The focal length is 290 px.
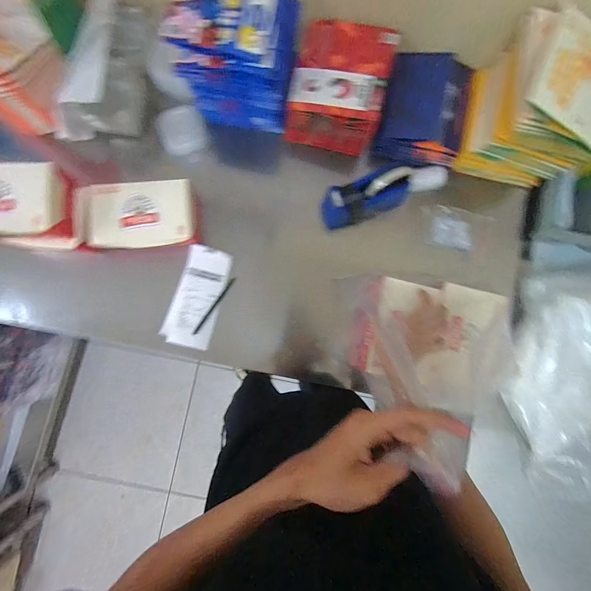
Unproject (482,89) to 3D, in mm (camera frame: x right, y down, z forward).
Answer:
(348, -384, 545)

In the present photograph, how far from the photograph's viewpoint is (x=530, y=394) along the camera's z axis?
0.587m

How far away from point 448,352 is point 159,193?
59.3 cm

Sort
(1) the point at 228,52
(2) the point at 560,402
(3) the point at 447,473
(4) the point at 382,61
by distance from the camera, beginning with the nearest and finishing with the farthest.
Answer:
(3) the point at 447,473 < (1) the point at 228,52 < (4) the point at 382,61 < (2) the point at 560,402

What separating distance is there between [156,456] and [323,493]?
137.5 cm

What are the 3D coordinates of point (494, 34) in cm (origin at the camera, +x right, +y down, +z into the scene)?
(33.9, -44.6, 49.8)

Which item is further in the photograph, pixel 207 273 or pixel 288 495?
pixel 207 273

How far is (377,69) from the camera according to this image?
516 millimetres

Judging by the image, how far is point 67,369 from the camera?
1.213m

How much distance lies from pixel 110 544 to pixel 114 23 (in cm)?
180.6

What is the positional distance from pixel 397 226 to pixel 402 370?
12.06 inches

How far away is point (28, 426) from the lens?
3.732ft

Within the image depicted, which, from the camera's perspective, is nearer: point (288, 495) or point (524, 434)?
point (288, 495)

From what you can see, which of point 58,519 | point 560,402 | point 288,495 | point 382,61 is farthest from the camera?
point 58,519

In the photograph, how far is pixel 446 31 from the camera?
0.527 m

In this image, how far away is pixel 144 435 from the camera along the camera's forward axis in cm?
130.7

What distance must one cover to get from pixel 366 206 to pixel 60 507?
5.761ft

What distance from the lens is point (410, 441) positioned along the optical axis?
250 millimetres

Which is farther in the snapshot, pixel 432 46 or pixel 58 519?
pixel 58 519

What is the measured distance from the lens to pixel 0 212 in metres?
0.460

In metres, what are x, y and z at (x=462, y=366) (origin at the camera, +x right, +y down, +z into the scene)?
(0.351, 0.148, 0.613)

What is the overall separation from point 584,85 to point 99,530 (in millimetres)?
2036

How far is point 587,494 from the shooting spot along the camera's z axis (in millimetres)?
547
